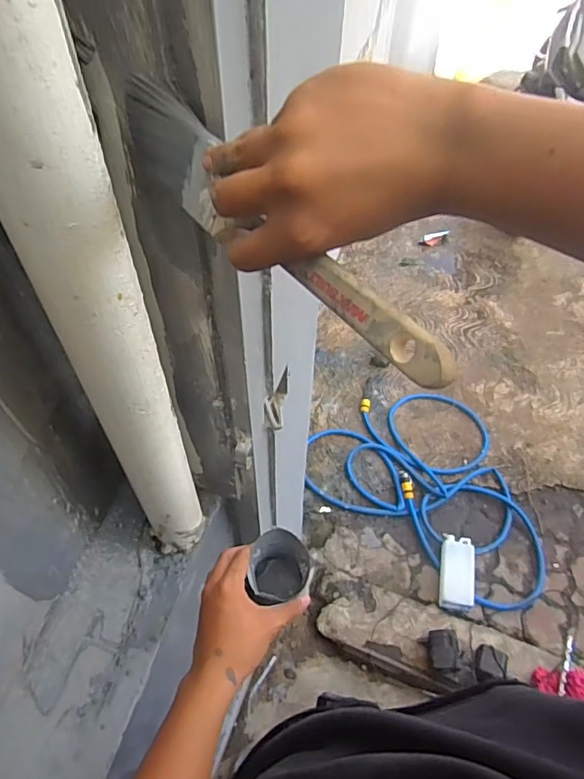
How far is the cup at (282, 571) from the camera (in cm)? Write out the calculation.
Edge pixels: (277, 527), (277, 605)
True size across the line of sight ≈ 8.8 cm
Apparent size = 605 - 527 = 78 px
Focal length ≈ 510 px
Depth = focal length * true size / apparent size = 510 * 8.8 / 78 = 57.5 cm
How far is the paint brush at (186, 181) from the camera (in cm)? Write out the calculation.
Edge pixels: (125, 88), (445, 386)
True size across the line of sight ≈ 24.5 cm
Apparent size = sqrt((445 - 125)^2 + (386 - 88)^2) = 437 px
Depth = focal length * true size / apparent size = 510 * 24.5 / 437 = 28.6 cm
